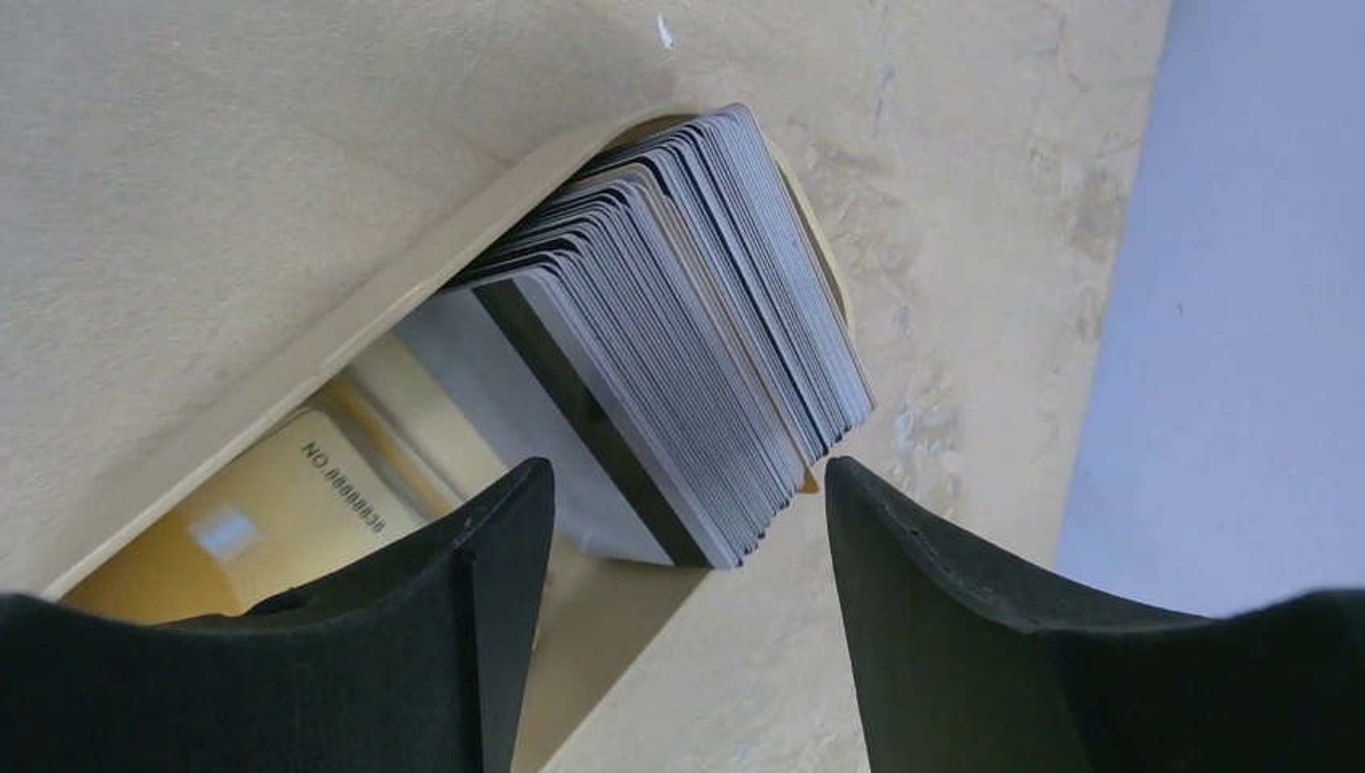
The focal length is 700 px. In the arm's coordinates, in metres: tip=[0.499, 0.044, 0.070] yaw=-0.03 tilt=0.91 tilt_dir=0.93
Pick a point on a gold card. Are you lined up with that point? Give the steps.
Gold card: pixel (308, 485)
Where the gripper would land if it went straight down: (688, 469)
Offset right in the picture ≈ -0.067 m
Offset up in the picture ≈ -0.001 m
Picture right, in the arm's axes = (cos(yaw), sin(yaw)) = (cos(-0.03), sin(-0.03)) = (1.000, -0.030)
Picture up, in the arm's axes = (-sin(yaw), cos(yaw)) = (0.030, 1.000)
Move = offset right · picture right + offset up · picture up = -0.067 · (1.000, -0.030) + (-0.001) · (0.030, 1.000) = (-0.067, 0.001) m
Goal = tip + move = (0.499, 0.044) + (-0.067, 0.001) = (0.432, 0.045) m
Distance to move = √((-0.067)² + 0.001²) = 0.067 m
Lined up (within 0.02 m)? 0.067 ≥ 0.02, so no
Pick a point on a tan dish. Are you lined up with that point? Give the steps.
Tan dish: pixel (322, 363)
Where the gripper would land if it went straight down: (688, 469)
Offset right in the picture ≈ -0.065 m
Offset up in the picture ≈ 0.027 m
Picture right, in the arm's axes = (cos(yaw), sin(yaw)) = (cos(-0.03), sin(-0.03)) = (1.000, -0.030)
Picture up, in the arm's axes = (-sin(yaw), cos(yaw)) = (0.030, 1.000)
Move = offset right · picture right + offset up · picture up = -0.065 · (1.000, -0.030) + 0.027 · (0.030, 1.000) = (-0.064, 0.029) m
Goal = tip + move = (0.499, 0.044) + (-0.064, 0.029) = (0.435, 0.073) m
Distance to move = √((-0.064)² + 0.029²) = 0.070 m
Lined up (within 0.02 m)? 0.070 ≥ 0.02, so no
